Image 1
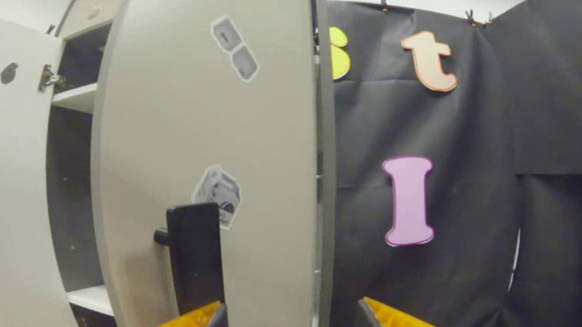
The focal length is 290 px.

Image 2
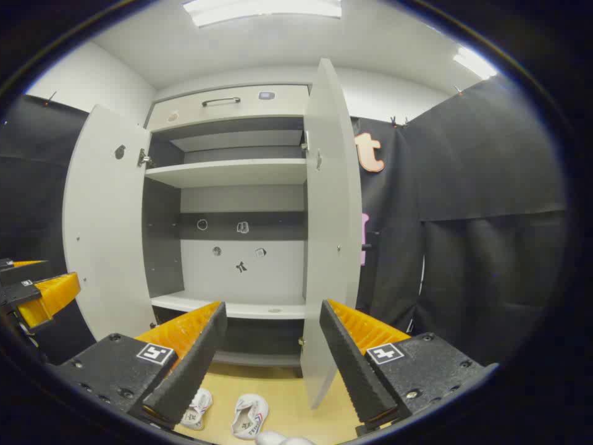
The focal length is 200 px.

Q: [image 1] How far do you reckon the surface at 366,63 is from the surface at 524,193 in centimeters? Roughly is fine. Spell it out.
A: seventy-seven centimetres
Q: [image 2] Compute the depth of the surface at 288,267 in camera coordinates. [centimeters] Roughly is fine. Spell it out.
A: seventy-three centimetres
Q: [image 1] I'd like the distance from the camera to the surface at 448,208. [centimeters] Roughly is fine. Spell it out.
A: eighty-three centimetres
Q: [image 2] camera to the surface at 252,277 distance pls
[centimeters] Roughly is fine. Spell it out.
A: seventy-two centimetres
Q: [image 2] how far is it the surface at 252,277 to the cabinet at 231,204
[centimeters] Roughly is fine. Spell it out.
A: thirty-three centimetres
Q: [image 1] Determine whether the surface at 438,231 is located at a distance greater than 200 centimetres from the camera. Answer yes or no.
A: no
